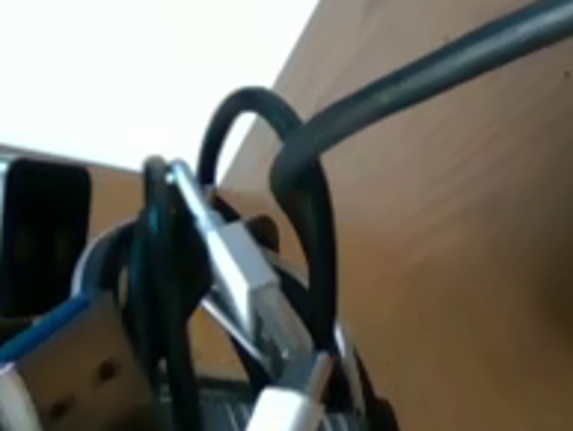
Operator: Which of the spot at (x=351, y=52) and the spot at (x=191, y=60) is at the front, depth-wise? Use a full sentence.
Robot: From the camera's viewpoint, the closer of the spot at (x=351, y=52) and the spot at (x=191, y=60) is the spot at (x=351, y=52).
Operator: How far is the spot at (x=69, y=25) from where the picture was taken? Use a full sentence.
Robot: The image puts the spot at (x=69, y=25) at a depth of 0.929 metres.
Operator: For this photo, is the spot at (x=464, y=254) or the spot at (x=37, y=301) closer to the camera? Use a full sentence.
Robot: Comparing how far the spot at (x=464, y=254) and the spot at (x=37, y=301) are from the camera, the nearer is the spot at (x=37, y=301).
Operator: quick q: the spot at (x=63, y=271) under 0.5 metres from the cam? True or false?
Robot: True
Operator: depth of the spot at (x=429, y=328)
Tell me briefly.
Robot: The depth of the spot at (x=429, y=328) is 0.494 metres.
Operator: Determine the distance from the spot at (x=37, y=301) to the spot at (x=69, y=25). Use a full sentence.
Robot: The estimated distance from the spot at (x=69, y=25) to the spot at (x=37, y=301) is 0.728 metres.
